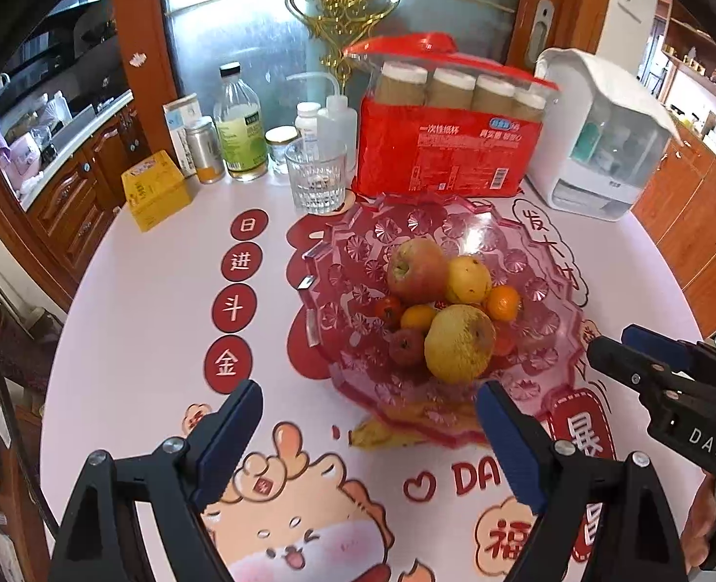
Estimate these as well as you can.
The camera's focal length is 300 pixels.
I'd like the distance from the camera to point 233,238. In mm, please.
Answer:
379 mm
Does point 496,276 appear deeper in the image than point 219,192? (Y/N)
Answer:
N
What depth would a depth sensor at the camera report for point 406,145? In mm, please.
Answer:
345 mm
Tell me the distance between the camera and point 438,60. In mm, please.
Answer:
277 mm
Looking at this photo, what's the depth of point 506,72? In mm, please.
Answer:
290 mm
If I drew a straight line from point 506,72 to point 219,192, how long would it be? In mm, please.
Answer:
471 mm
Quick one: depth of point 283,510? In mm, please.
Answer:
202 mm
